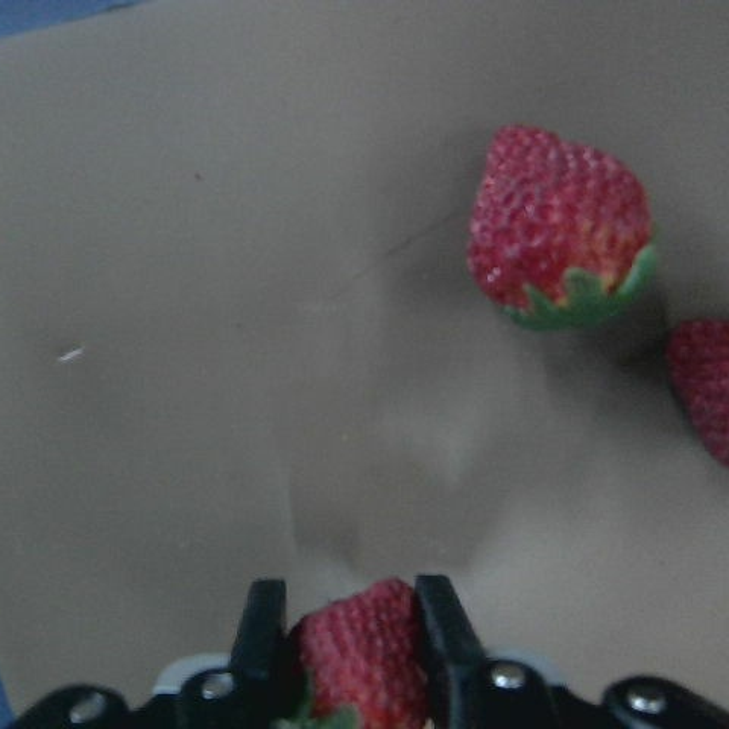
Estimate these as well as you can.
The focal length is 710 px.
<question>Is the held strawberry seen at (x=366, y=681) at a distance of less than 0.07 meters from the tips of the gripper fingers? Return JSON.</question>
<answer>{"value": true}</answer>
